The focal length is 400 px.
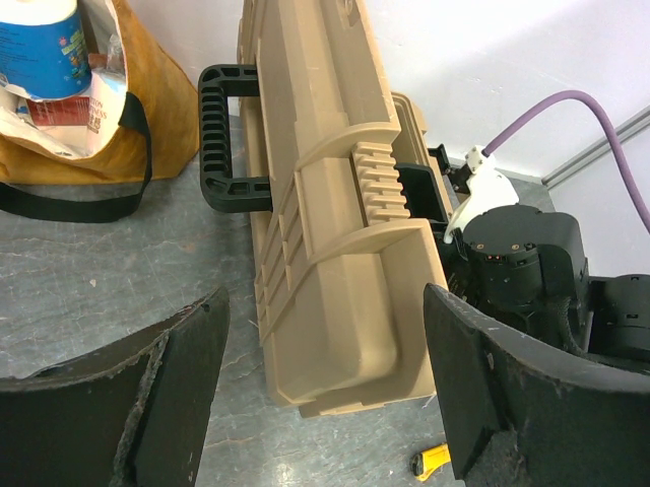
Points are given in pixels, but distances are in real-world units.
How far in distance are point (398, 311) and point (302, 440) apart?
1.355 ft

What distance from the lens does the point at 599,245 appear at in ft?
2.97

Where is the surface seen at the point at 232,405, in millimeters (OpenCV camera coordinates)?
(-125, 204, 501)

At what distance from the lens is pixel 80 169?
521mm

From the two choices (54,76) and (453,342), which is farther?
(54,76)

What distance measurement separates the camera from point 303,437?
0.52 m

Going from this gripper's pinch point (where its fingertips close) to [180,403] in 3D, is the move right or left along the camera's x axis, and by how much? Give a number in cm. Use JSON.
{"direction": "left", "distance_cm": 3.7}

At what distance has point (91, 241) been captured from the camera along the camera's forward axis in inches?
20.48

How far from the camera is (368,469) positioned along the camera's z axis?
0.53 meters

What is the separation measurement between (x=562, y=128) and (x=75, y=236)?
94.2 cm

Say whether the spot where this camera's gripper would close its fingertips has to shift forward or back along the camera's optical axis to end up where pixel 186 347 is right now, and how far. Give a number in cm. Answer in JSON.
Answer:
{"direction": "back", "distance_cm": 4.3}

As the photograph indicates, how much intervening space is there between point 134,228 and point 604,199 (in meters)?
0.98

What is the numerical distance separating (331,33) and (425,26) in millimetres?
448

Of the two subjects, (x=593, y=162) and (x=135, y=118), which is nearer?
(x=135, y=118)

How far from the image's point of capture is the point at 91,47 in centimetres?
52.2

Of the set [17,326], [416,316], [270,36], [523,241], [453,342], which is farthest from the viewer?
[17,326]

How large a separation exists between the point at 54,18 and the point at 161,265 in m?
0.31

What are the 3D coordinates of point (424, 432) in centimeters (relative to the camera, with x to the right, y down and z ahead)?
(13.8, 27.9, 58.6)

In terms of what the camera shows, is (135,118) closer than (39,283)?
Yes

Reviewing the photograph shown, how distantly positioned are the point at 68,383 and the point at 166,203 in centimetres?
56.3

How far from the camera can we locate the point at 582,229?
0.95m

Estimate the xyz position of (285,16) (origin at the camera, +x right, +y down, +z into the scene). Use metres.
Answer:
(-0.030, -0.151, 0.261)

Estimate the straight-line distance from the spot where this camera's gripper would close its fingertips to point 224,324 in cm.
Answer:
3.8

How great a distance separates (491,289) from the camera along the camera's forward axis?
27.7 cm

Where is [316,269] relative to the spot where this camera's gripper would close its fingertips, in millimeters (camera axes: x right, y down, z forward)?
(-5, -8, 43)

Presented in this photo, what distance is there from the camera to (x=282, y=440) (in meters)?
0.51

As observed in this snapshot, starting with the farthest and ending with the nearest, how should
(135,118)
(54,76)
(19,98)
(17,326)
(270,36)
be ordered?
(19,98)
(54,76)
(17,326)
(135,118)
(270,36)
